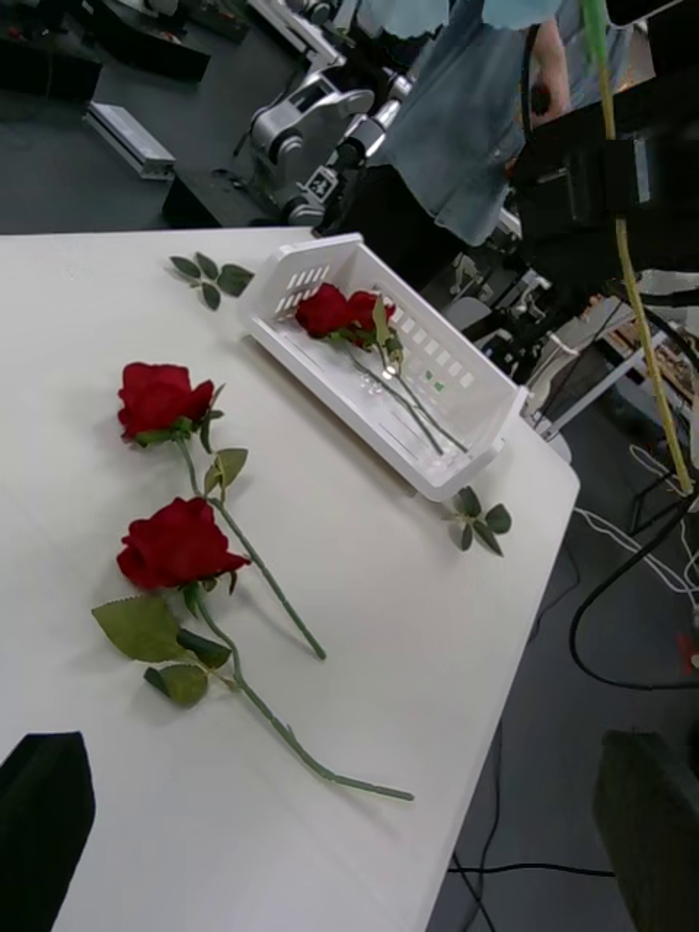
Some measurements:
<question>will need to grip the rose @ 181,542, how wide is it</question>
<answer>75 millimetres</answer>
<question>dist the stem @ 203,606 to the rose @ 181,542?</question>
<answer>60 millimetres</answer>
